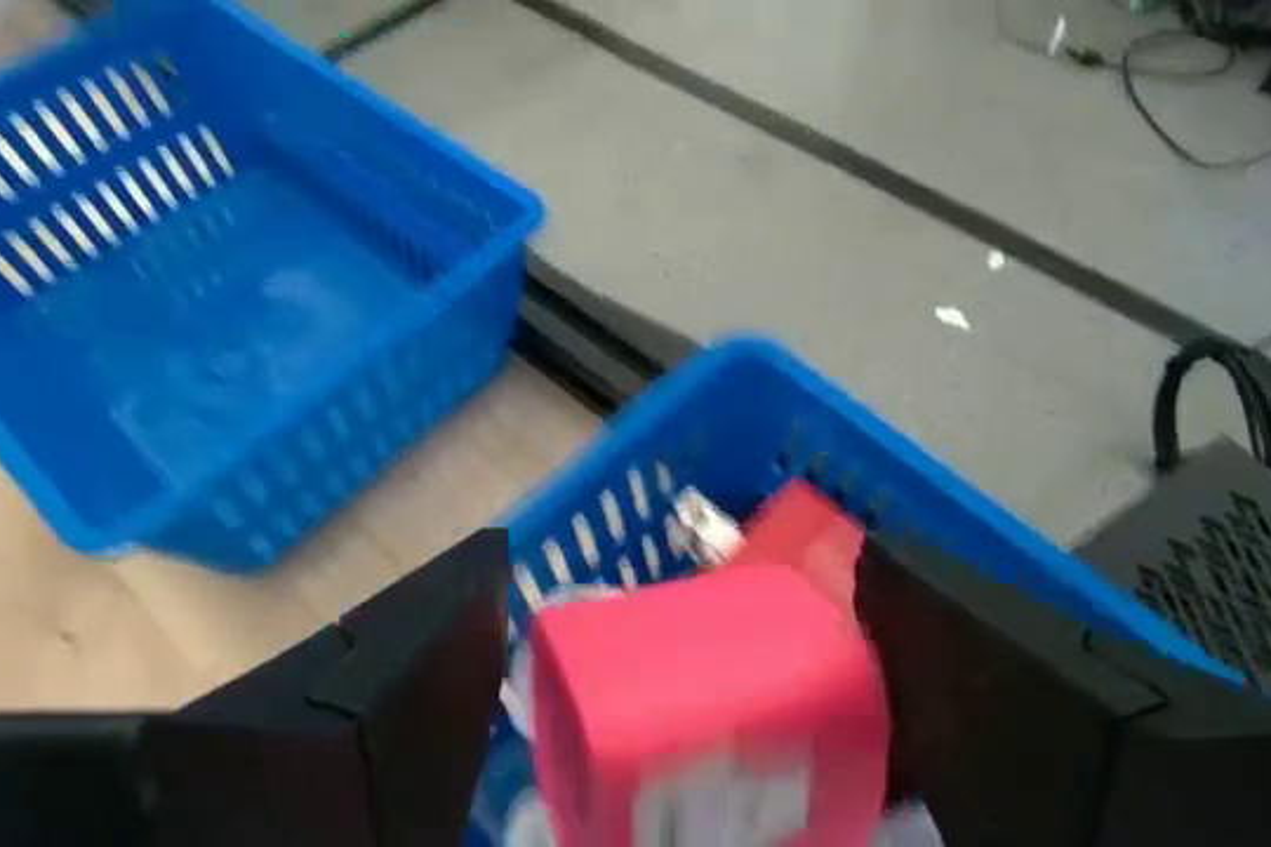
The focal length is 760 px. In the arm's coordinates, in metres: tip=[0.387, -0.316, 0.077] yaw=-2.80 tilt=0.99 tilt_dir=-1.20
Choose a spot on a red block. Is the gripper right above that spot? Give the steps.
Red block: at (709, 671)
Where the gripper would land: (678, 560)
Offset right in the image: about 0.002 m
Offset up in the image: about -0.018 m
Image right, in the arm's axes = (cos(yaw), sin(yaw)) = (cos(-2.80), sin(-2.80)) = (-0.942, -0.335)
Image up, in the arm's axes = (-sin(yaw), cos(yaw)) = (0.335, -0.942)
Move = offset right * image right + offset up * image up = 0.002 * (-0.942, -0.335) + (-0.018) * (0.335, -0.942) = (-0.008, 0.016) m
New position = tip + move = (0.387, -0.316) + (-0.008, 0.016) = (0.379, -0.300) m
Distance to move = sqrt((-0.008)^2 + 0.016^2) = 0.018 m
Lined up (within 0.02 m)? 0.018 < 0.02, so yes
